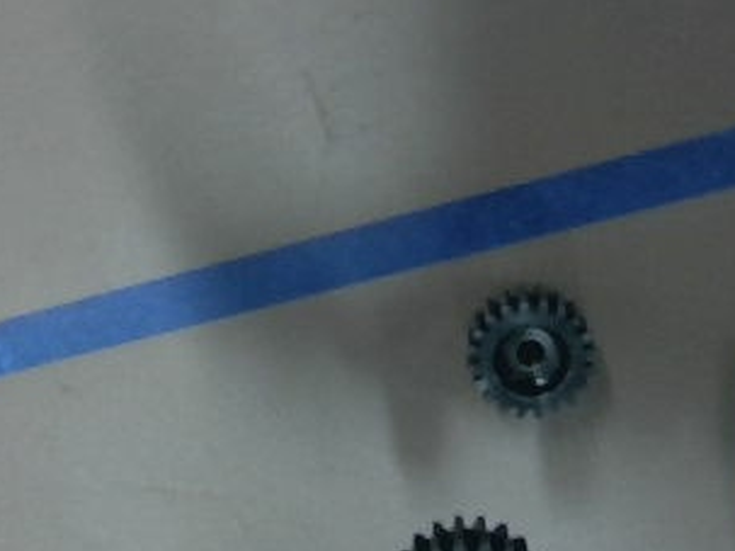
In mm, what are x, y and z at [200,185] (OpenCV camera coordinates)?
(-30, -16, 199)

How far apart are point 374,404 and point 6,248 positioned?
0.073 metres

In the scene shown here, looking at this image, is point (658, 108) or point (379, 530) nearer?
point (658, 108)

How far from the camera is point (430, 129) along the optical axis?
0.635 ft

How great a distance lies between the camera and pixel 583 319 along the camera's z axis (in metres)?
0.197

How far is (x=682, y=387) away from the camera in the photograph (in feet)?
0.657

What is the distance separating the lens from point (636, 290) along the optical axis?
19.7 cm

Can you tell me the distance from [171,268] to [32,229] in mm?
26

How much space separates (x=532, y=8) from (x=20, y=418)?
12.0cm

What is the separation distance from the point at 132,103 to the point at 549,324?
0.082 meters

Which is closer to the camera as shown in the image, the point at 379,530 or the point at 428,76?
the point at 428,76

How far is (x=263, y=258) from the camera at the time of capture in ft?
0.660

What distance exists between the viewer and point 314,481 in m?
0.211

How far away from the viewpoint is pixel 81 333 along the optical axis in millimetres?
208

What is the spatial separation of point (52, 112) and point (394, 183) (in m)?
0.061

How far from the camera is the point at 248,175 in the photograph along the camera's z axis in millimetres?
198

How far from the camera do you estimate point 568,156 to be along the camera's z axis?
0.193 meters

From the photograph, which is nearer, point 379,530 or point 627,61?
point 627,61

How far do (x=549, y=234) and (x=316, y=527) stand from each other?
0.233 feet

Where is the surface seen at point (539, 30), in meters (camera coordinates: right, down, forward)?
(0.029, -0.041, 0.188)

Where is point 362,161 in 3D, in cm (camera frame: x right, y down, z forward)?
(-0.1, -2.0, 19.6)
